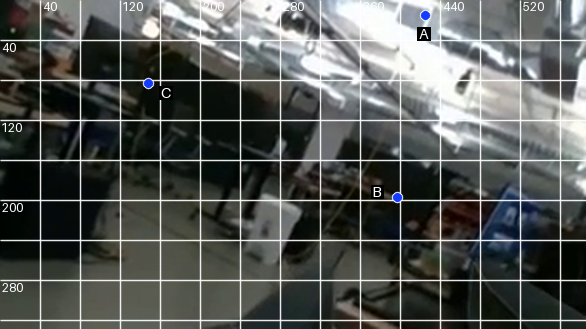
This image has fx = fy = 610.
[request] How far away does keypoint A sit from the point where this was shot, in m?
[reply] 5.42 m
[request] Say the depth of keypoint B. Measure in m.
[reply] 5.36 m
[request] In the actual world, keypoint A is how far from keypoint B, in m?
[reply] 1.66 m
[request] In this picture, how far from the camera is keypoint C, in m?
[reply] 5.61 m
